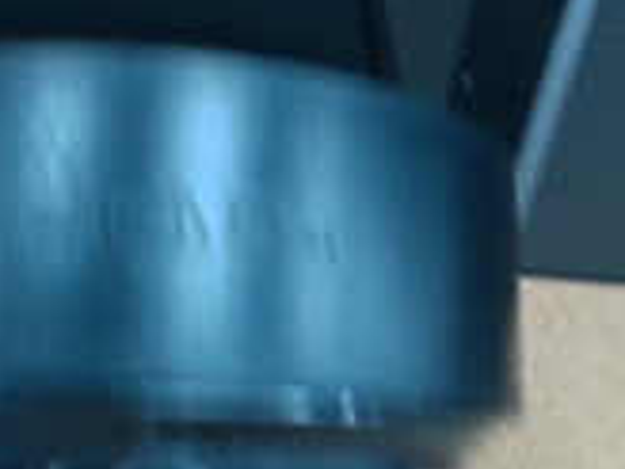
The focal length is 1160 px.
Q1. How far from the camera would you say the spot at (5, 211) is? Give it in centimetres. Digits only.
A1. 11.5

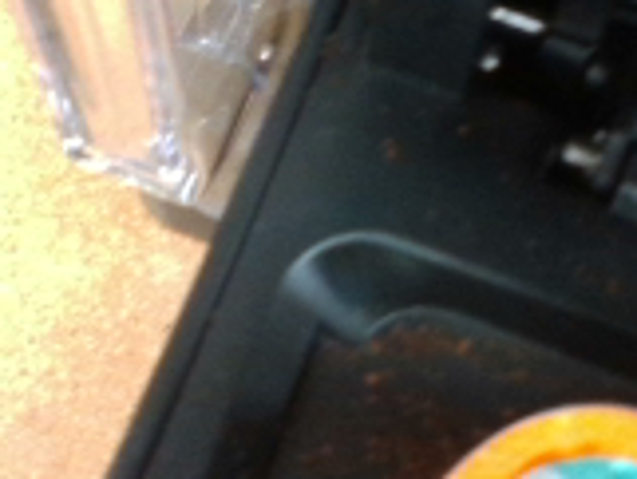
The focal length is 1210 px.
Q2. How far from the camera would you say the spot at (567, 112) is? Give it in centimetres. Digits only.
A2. 12.5

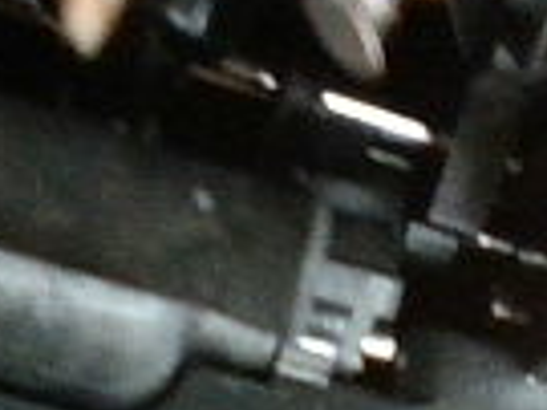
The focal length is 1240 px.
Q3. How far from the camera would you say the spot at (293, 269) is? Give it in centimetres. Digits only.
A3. 7.4

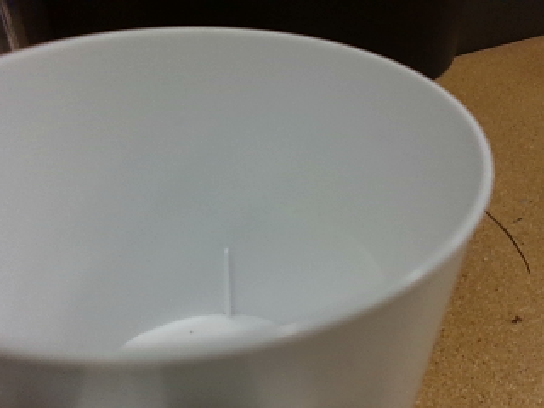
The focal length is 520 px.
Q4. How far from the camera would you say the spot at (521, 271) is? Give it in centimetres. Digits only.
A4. 38.0

